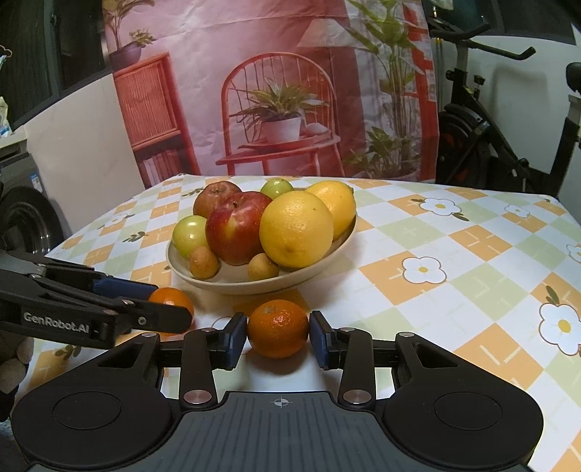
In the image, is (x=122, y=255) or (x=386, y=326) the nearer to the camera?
(x=386, y=326)

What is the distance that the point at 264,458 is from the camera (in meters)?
0.040

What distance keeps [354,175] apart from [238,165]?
1.503ft

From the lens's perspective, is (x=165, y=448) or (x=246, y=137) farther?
(x=246, y=137)

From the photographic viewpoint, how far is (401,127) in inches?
37.46

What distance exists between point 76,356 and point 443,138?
1.431m

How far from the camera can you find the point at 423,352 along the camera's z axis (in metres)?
0.077

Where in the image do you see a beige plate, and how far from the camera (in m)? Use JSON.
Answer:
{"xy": [232, 285], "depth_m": 0.192}

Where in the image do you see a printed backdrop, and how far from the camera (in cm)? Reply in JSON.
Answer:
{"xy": [290, 90], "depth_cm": 81.3}

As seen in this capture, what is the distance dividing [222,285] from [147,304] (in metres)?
0.061

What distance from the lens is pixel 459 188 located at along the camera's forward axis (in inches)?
13.54

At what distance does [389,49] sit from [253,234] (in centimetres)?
105.9

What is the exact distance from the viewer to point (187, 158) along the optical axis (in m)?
0.855

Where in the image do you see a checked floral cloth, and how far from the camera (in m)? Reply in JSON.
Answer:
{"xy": [453, 261], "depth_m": 0.205}

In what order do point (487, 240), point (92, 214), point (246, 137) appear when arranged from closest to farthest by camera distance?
1. point (487, 240)
2. point (246, 137)
3. point (92, 214)

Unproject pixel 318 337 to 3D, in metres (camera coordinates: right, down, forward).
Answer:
(0.017, 0.035, 0.109)

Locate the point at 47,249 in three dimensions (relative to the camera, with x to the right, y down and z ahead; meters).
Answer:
(-1.085, -0.022, 0.929)

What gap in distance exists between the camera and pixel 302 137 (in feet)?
2.987

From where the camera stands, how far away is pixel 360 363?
0.073 m

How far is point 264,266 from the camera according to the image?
209mm
